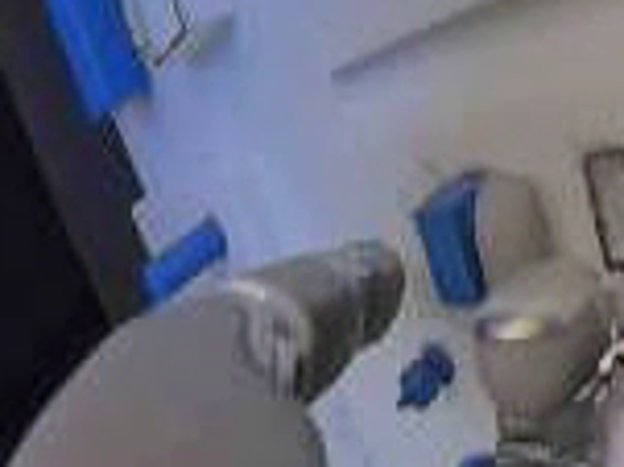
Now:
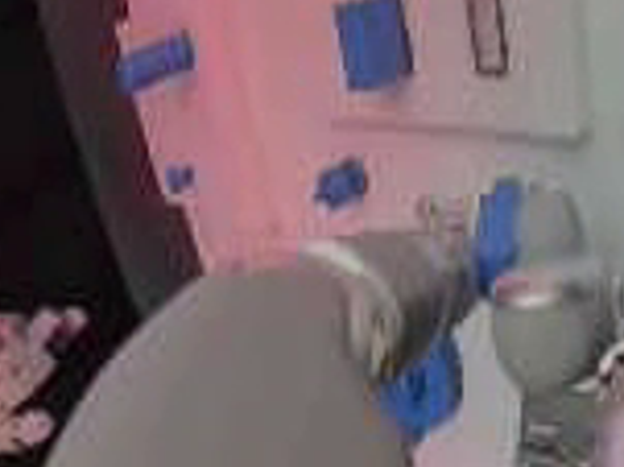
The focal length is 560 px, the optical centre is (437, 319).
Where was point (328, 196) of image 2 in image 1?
[414, 397]
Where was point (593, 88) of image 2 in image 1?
out of view
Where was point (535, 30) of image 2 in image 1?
out of view
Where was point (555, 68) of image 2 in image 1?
out of view
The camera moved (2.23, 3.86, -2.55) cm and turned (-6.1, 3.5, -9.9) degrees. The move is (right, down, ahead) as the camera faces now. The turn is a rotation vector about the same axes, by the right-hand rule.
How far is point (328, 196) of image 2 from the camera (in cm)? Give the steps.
Match in image 1: (414, 397)
Lens distortion: too large to triangulate
Estimated depth ≈ 21.5 cm
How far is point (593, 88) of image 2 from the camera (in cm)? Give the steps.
Match in image 1: out of view, so can't triangulate
Estimated depth ≈ 13.5 cm
